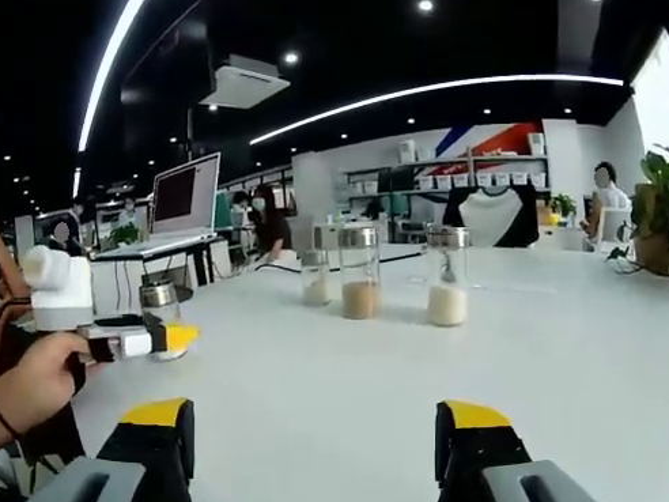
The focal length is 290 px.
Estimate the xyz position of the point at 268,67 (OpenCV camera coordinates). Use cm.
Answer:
(-70.0, -211.2, 272.9)

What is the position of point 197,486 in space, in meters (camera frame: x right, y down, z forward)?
(-0.079, 0.137, 0.112)

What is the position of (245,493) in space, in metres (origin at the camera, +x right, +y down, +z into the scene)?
(-0.048, 0.135, 0.113)

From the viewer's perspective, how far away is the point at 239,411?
19.4cm

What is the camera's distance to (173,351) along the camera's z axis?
27.8cm

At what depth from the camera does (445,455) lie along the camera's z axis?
7.2 centimetres

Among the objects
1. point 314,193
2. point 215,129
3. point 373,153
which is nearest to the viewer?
point 215,129

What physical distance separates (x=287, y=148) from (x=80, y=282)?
647.1 centimetres

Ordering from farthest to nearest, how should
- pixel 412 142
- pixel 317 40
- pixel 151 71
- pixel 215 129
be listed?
pixel 412 142
pixel 215 129
pixel 317 40
pixel 151 71

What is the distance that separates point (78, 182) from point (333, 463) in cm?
647.3

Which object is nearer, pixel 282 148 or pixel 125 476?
pixel 125 476

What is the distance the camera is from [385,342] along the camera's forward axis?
0.311 metres

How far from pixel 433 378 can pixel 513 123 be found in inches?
211.84

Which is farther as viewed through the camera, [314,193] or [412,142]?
[314,193]

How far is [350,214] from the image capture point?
6.144 m

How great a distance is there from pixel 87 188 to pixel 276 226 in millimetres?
4902

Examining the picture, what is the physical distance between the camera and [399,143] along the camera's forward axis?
5.281 m

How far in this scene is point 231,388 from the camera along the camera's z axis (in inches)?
8.97

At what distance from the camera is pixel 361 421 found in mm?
180

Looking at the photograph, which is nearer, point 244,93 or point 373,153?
point 244,93

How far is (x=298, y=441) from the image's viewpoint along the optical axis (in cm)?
16.1

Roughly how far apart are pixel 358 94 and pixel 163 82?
407.4 centimetres

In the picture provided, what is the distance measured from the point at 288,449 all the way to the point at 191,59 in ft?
2.832
